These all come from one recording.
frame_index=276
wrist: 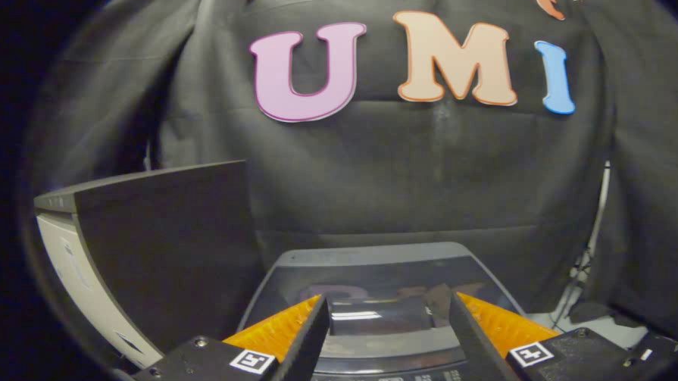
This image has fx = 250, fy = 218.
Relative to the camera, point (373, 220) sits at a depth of 57.5 cm.
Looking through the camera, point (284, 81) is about 52.1 cm away.
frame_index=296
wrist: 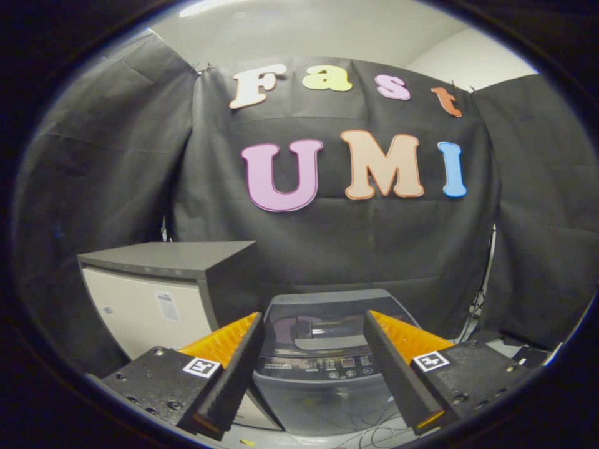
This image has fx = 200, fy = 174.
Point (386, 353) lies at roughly 8.1 cm from the camera.
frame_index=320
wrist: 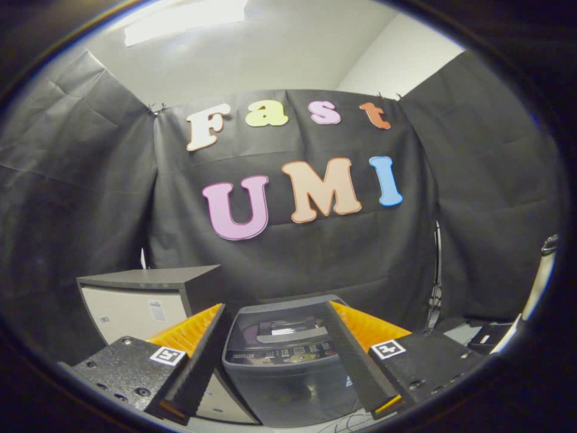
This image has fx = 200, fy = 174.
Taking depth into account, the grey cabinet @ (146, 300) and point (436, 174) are 147.3 cm apart.
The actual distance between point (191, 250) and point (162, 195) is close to 32.4 cm.
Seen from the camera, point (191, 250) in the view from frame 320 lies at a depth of 72.7 cm.
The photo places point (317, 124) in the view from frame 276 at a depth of 53.7 cm.
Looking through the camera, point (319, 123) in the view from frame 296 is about 67.9 cm away.
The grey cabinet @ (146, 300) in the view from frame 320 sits 29.2 cm from the camera.
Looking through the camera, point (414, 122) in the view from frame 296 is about 68.6 cm away.
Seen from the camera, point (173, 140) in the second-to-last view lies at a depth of 62.2 cm.
